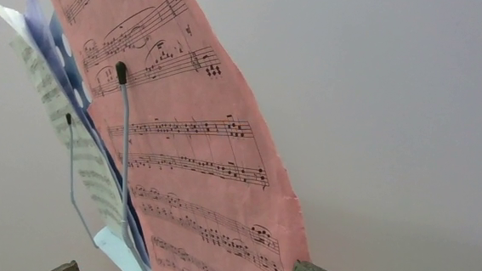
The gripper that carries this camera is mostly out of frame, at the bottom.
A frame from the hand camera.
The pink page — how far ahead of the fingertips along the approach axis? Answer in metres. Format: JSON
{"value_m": 0.052}
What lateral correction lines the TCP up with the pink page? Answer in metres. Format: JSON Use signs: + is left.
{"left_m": -0.016}
